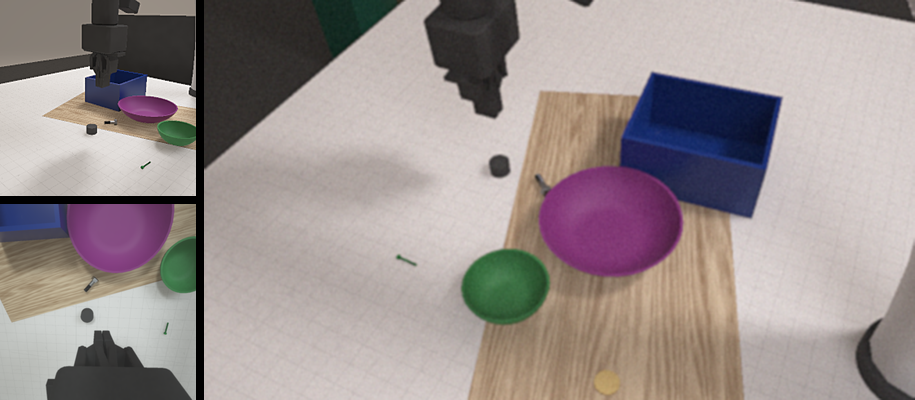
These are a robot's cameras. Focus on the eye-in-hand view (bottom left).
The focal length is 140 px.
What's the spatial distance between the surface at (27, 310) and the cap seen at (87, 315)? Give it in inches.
about 4.7 in

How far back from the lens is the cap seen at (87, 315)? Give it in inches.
about 10.0 in

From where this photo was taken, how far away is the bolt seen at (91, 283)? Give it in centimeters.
about 24.3 cm

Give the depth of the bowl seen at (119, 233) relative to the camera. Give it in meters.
about 0.228 m

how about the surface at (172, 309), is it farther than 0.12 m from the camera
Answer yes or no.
yes

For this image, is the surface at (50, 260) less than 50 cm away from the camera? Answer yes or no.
yes

